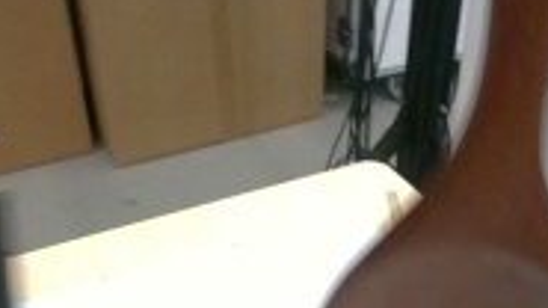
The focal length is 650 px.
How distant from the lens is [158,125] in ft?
6.51

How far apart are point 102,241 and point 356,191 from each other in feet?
0.92

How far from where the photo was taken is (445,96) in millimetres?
1493

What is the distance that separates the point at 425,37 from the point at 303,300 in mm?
993

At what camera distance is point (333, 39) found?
2.29 m

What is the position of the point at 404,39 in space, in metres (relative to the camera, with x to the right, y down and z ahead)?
(0.396, -0.346, 2.018)

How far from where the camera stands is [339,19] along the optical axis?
2240 mm

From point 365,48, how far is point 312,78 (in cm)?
79.2

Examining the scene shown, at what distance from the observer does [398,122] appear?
1.55m

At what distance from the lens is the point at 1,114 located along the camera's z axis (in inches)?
73.43

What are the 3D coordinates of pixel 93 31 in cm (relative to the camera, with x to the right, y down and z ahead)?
(-49.7, -33.5, 176.8)

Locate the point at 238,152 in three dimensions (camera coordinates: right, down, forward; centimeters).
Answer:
(-11.4, -0.2, 203.9)

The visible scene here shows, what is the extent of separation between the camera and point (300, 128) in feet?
7.13

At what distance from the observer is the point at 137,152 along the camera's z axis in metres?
1.99

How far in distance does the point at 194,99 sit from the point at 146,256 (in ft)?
4.63

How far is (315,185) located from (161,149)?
4.466ft

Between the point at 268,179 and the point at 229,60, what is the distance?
394mm

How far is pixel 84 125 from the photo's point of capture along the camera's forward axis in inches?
79.13
